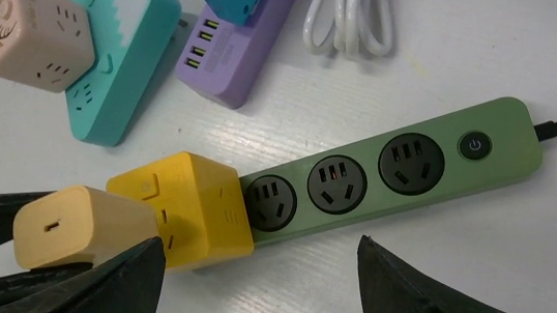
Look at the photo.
If a tool must reach the yellow adapter seen at (77,224) from the side facing the green power strip seen at (479,148), is that left or right, from the camera's view? Answer in JSON.
=> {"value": "right"}
Suppose the robot picks up the green power strip seen at (479,148), then the yellow adapter seen at (77,224). Which way does its hand move between the picks, left or right? Answer in JSON.
=> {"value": "left"}
